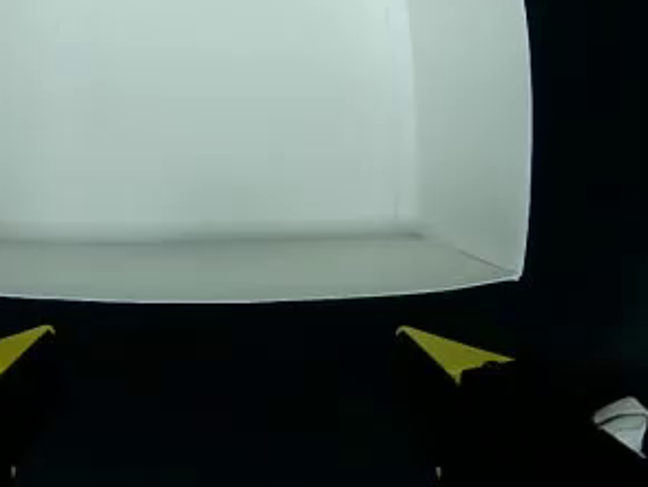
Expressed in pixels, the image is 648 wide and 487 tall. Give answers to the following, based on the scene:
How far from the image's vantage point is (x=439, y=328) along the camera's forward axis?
0.397 meters

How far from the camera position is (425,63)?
0.332 m

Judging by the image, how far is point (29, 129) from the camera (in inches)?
11.66

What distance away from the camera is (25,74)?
287mm

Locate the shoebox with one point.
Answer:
(189, 264)

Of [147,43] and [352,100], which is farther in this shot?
[352,100]

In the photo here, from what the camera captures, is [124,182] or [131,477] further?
[131,477]

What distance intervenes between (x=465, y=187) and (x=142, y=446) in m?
0.331

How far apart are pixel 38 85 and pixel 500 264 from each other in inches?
13.59

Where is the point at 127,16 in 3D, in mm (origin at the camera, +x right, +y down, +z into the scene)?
(-144, -169, 297)

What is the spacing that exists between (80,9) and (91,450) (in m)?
0.378

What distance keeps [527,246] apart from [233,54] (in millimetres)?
305

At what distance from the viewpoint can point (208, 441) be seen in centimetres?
37.3

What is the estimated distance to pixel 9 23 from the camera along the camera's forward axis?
0.275 metres

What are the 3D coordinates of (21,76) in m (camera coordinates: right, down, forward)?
(-0.231, -0.123, 0.286)

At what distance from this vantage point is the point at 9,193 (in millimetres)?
301

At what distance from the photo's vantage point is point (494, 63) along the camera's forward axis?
245 millimetres

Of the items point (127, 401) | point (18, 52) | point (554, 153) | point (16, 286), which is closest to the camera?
point (16, 286)
